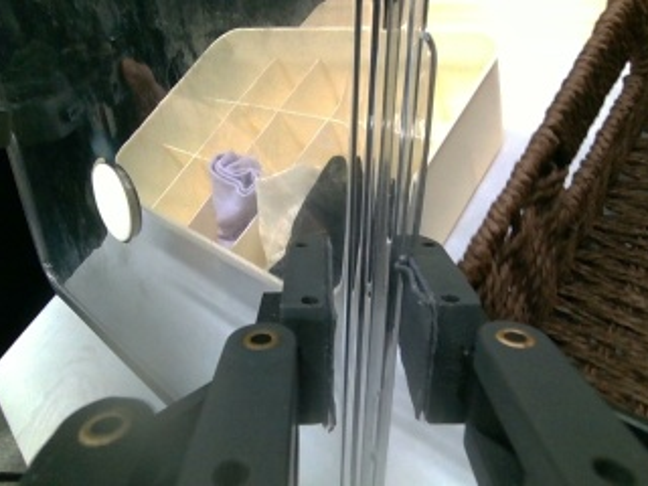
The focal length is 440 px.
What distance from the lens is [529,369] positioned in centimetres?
6.3

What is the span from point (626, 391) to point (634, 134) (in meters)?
0.142

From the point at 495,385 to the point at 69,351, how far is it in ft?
1.403

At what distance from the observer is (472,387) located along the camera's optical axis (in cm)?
7.6

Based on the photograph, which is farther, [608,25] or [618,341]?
[618,341]

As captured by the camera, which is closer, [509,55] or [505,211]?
[505,211]

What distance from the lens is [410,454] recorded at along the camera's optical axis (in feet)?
0.757

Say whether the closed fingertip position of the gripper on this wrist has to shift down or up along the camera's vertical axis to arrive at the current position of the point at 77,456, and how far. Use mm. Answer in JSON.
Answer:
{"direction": "down", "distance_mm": 19}

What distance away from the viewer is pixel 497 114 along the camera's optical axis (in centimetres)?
27.9

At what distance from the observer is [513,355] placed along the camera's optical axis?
0.066 meters

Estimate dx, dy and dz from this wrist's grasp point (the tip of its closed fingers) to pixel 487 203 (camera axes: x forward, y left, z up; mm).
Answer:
(179, -99, 32)

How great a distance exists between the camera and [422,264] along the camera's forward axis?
92 mm

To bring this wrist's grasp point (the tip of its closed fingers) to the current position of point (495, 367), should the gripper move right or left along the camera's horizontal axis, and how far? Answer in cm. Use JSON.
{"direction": "right", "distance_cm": 1.7}

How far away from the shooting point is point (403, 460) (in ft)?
0.756

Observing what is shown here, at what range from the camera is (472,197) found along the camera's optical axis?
297mm

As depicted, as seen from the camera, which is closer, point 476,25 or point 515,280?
point 515,280

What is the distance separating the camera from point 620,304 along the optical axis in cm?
22.1

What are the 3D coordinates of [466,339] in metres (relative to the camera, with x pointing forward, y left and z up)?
(0.077, -0.025, -0.017)

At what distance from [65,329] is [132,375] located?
12.1cm

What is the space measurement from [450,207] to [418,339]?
0.667 feet

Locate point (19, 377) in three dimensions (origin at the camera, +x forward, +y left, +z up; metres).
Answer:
(0.410, 0.287, -0.127)

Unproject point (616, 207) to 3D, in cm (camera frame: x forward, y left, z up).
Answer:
(24.7, -16.5, 2.0)

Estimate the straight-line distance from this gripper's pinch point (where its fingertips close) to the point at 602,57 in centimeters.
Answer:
13.7

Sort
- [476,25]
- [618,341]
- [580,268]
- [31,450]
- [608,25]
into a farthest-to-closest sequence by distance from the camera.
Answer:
[476,25], [31,450], [580,268], [618,341], [608,25]

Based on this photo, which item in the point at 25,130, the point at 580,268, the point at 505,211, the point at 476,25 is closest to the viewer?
the point at 505,211

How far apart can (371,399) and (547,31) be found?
364mm

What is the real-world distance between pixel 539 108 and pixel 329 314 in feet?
0.988
